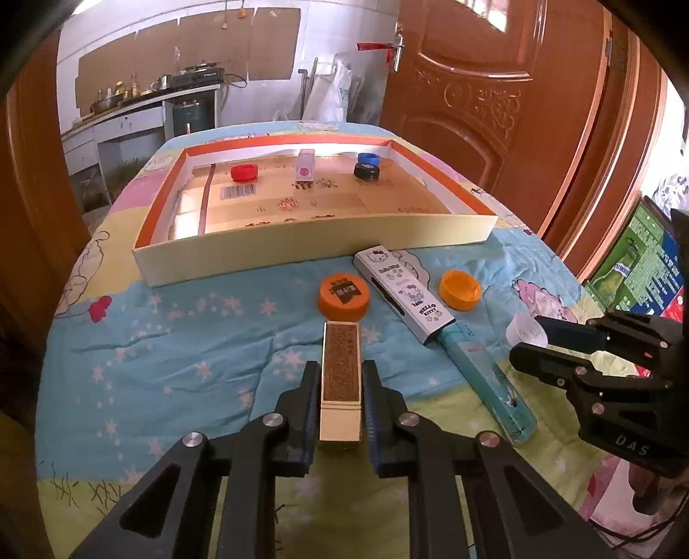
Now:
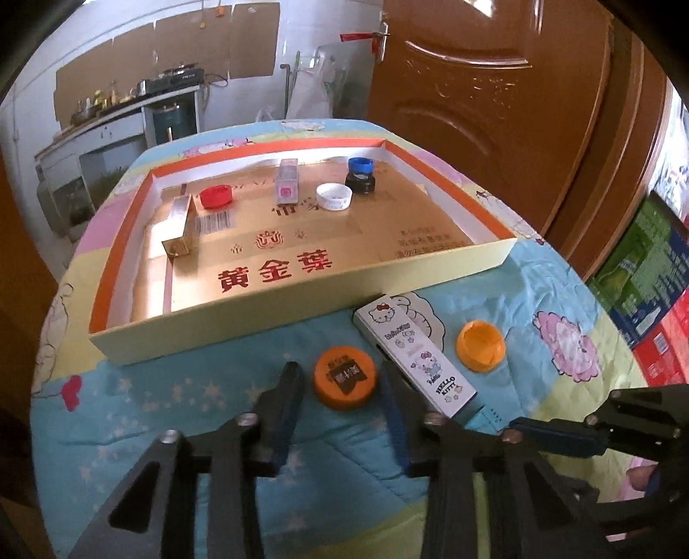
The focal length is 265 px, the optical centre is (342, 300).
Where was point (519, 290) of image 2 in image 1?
[499, 258]
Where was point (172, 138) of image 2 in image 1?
[190, 133]
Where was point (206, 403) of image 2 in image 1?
[226, 310]
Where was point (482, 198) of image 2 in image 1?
[475, 193]
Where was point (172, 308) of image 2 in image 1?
hidden
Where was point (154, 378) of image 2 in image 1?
[182, 294]
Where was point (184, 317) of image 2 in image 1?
[216, 239]
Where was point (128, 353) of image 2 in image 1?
[163, 271]
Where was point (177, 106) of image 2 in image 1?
[196, 103]
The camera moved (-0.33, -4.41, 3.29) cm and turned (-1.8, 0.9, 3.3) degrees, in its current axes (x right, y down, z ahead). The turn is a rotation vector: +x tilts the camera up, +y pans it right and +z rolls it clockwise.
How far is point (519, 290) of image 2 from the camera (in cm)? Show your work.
Same point in image 1: (499, 258)
Lens distortion: too large to triangulate
Depth ~ 18.1 cm
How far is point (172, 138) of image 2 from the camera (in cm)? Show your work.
Same point in image 1: (190, 133)
Lens distortion: too large to triangulate
Depth ~ 111.4 cm
